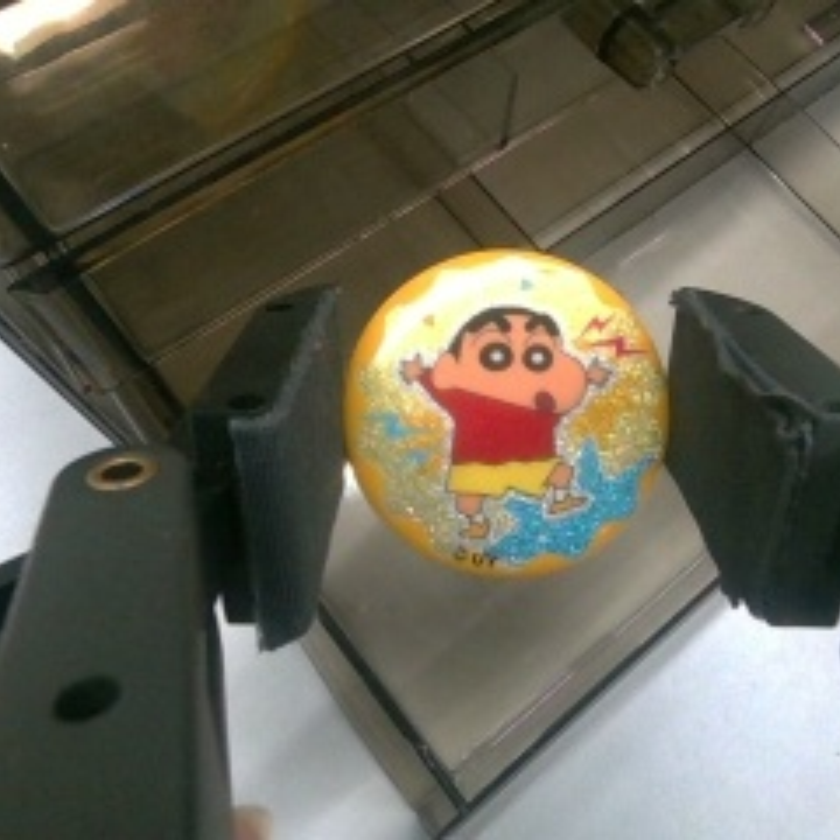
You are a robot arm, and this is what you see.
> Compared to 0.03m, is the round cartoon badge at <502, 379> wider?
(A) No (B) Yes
B
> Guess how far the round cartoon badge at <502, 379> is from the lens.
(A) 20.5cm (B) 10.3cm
B
